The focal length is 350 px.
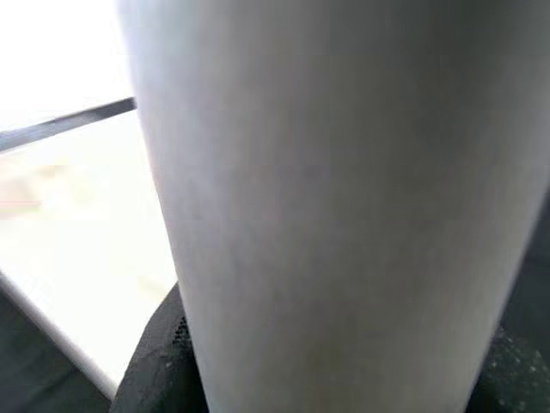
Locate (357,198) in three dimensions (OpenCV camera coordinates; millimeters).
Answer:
(11, 0, 47)

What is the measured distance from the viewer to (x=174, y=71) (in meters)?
0.051

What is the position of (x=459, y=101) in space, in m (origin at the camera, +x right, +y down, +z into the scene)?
(0.024, -0.013, 0.044)

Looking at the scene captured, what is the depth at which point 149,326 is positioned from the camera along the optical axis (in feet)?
0.221

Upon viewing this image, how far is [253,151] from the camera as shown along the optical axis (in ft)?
0.161

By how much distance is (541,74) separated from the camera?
0.046 m

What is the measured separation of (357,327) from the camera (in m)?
0.054

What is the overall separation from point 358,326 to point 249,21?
0.150 ft

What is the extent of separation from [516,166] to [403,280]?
23 millimetres

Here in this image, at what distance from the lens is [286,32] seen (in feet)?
0.140

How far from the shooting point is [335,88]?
4.4 centimetres

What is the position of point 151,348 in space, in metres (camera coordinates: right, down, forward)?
(-0.022, 0.027, 0.063)

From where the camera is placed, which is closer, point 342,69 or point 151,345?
point 342,69

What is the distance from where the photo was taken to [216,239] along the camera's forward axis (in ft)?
0.180

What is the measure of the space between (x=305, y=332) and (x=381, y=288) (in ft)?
0.046

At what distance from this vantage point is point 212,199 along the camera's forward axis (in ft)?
0.175

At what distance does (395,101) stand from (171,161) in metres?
0.034
